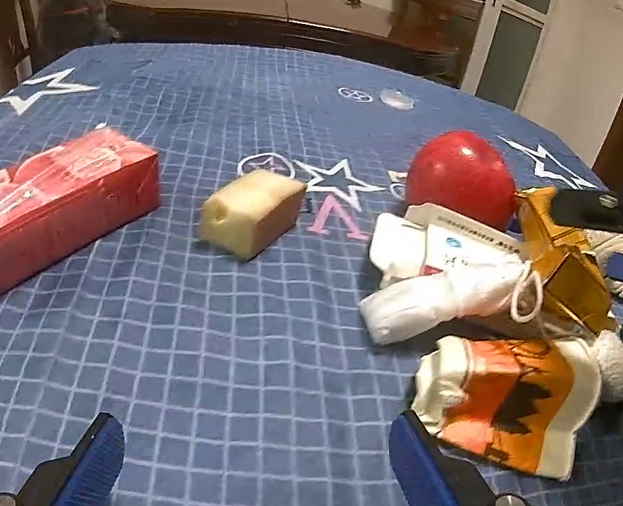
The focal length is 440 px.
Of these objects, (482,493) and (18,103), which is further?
(18,103)

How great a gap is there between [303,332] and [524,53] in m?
2.450

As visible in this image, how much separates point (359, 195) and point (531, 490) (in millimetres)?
214

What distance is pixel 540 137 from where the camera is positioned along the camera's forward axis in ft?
1.886

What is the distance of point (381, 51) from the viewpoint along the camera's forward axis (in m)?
0.900

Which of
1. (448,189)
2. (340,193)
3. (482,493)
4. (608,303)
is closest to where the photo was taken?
(482,493)

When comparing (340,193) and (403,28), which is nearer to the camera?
(340,193)

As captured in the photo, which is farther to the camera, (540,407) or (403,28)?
(403,28)

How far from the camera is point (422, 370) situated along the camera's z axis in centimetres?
17.2

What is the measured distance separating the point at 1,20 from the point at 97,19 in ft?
1.600

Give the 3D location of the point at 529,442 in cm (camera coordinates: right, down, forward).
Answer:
(10.0, 7.9, 16.2)

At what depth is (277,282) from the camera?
0.216 m

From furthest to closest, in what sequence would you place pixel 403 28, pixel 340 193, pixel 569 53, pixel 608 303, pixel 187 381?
pixel 569 53 → pixel 403 28 → pixel 340 193 → pixel 608 303 → pixel 187 381

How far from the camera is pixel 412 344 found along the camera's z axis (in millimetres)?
203

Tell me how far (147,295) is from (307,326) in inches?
3.00

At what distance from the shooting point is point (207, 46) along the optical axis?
53.7 centimetres

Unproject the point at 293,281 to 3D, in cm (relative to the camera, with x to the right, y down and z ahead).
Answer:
(-0.9, 1.4, 21.9)

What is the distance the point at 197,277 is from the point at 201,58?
38.8 cm

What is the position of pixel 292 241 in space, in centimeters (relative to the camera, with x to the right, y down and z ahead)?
(-1.1, -0.7, 24.4)

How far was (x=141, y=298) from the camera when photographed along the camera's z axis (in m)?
0.189

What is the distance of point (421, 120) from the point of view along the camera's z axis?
1.531 ft

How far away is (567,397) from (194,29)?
0.958 m

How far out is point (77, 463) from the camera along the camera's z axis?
77mm
